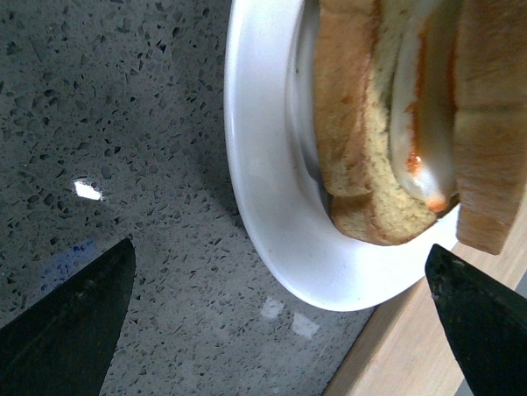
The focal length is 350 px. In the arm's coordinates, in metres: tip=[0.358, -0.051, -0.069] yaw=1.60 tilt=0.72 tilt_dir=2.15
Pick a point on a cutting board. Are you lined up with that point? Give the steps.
Cutting board: pixel (401, 356)
Where the gripper would land if it went straight down: (270, 249)
Offset right in the picture: about 0.152 m
Offset up in the picture: about -0.114 m
Picture right, in the arm's axes = (cos(yaw), sin(yaw)) = (cos(1.60), sin(1.60)) = (-0.029, 1.000)
Picture up, in the arm's axes = (-sin(yaw), cos(yaw)) = (-1.000, -0.029)
Move = offset right * picture right + offset up * picture up = 0.152 * (-0.029, 1.000) + (-0.114) * (-1.000, -0.029) = (0.110, 0.155) m
Goal = tip + move = (0.358, -0.051) + (0.110, 0.155) = (0.468, 0.104) m
Distance to move = sqrt(0.110^2 + 0.155^2) = 0.190 m
Lined up (within 0.02 m)? 0.190 >= 0.02, so no
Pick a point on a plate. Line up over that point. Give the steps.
Plate: pixel (337, 272)
Where the gripper would land if it went straight down: (270, 249)
Offset right in the picture: about 0.043 m
Offset up in the picture: about -0.019 m
Picture right, in the arm's axes = (cos(yaw), sin(yaw)) = (cos(1.60), sin(1.60)) = (-0.029, 1.000)
Picture up, in the arm's axes = (-sin(yaw), cos(yaw)) = (-1.000, -0.029)
Move = offset right * picture right + offset up * picture up = 0.043 * (-0.029, 1.000) + (-0.019) * (-1.000, -0.029) = (0.018, 0.044) m
Goal = tip + move = (0.358, -0.051) + (0.018, 0.044) = (0.376, -0.007) m
Distance to move = sqrt(0.018^2 + 0.044^2) = 0.048 m
Lined up already (within 0.02 m)? 0.048 >= 0.02, so no
